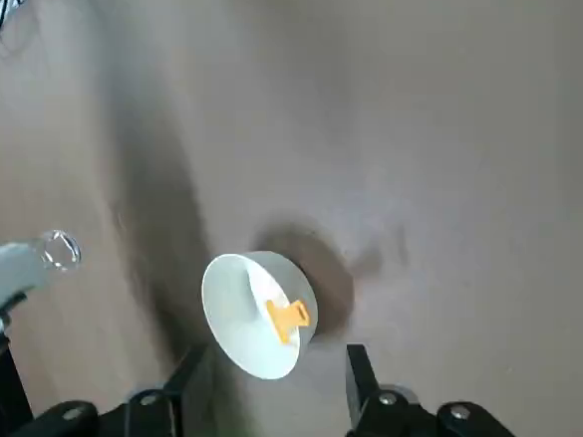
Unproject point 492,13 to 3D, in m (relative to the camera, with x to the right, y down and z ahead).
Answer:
(0.111, -0.113, 0.210)

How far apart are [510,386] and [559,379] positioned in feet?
0.101

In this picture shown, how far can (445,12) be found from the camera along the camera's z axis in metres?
0.224

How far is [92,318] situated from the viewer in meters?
0.691

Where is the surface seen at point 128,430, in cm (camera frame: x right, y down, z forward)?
(-3.8, 4.9, 8.8)

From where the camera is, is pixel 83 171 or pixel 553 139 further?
pixel 83 171

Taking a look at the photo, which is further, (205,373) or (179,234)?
(179,234)

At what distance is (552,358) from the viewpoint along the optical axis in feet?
0.765

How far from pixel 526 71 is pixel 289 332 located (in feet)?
0.862

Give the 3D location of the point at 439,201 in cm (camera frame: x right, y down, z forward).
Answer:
(9.9, -1.1, 25.3)

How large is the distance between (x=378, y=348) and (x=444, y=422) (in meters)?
0.230

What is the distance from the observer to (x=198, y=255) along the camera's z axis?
1.439 feet

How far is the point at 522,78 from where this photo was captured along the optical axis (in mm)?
208

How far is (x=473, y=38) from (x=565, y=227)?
12.0cm

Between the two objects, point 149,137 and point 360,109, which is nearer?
point 360,109

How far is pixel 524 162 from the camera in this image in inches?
8.55

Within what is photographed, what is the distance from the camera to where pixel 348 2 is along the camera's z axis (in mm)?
259

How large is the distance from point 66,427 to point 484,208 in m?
0.234

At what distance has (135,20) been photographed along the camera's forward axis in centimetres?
40.4

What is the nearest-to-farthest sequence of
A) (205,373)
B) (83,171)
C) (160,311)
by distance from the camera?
(205,373), (160,311), (83,171)

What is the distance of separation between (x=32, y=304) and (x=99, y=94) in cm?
65.4

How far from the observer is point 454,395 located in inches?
11.09

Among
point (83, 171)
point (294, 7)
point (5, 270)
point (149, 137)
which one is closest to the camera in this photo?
point (294, 7)
